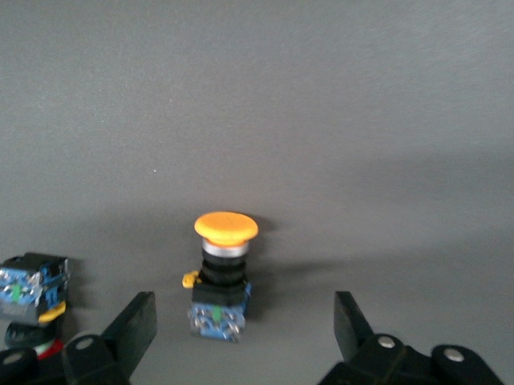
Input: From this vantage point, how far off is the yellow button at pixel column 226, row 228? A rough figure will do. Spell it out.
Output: one hundred ninety-three millimetres
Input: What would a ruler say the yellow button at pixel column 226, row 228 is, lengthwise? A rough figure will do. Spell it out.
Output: thirty-nine millimetres
